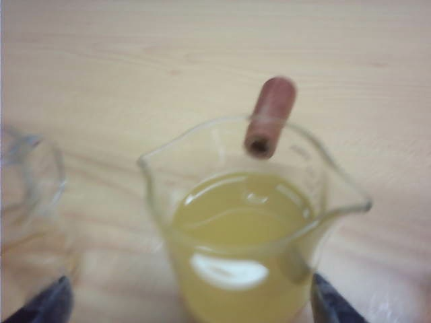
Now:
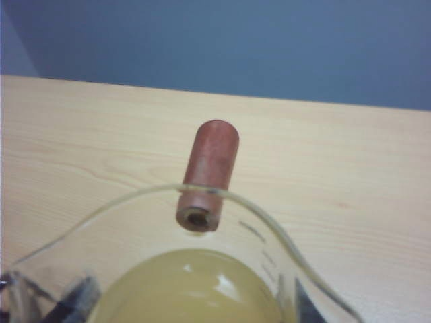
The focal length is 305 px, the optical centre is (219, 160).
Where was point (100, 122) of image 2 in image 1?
[92, 18]
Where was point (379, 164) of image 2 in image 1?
[419, 31]
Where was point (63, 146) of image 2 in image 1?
[51, 37]
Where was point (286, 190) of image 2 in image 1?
[307, 57]
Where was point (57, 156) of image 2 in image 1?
[43, 44]
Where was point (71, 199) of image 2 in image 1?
[55, 75]
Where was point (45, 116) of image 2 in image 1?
[34, 17]
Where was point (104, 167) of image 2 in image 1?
[94, 50]
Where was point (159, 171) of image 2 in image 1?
[156, 50]
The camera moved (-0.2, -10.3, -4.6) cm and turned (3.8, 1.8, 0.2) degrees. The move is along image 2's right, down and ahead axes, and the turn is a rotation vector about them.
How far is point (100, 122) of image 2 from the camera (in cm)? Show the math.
In image 1: (92, 18)
Lens distortion: small
Corrected for the turn = (92, 18) rotated by (-3.8, -1.8, -0.2) degrees = (84, 41)
Shift in y = 41 - 122 = -81 px
Pixels from centre = 41 - 160 = -119 px
Depth = (focal length × move down - pixels from centre × move ahead) / shift = (305 × (-10.3) - (-119) × (-4.6)) / (-81) = (-3141.5 - 547.4) / (-81) = -3688.9 / (-81) = 45.5 cm
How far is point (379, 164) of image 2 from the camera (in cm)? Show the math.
In image 1: (419, 31)
Lens distortion: small
Corrected for the turn = (419, 31) rotated by (-3.8, -1.8, -0.2) degrees = (400, 56)
Shift in y = 56 - 164 = -108 px
Pixels from centre = 56 - 160 = -104 px
Depth = (focal length × move down - pixels from centre × move ahead) / shift = (305 × (-10.3) - (-104) × (-4.6)) / (-108) = (-3141.5 - 478.4) / (-108) = -3619.9 / (-108) = 33.5 cm
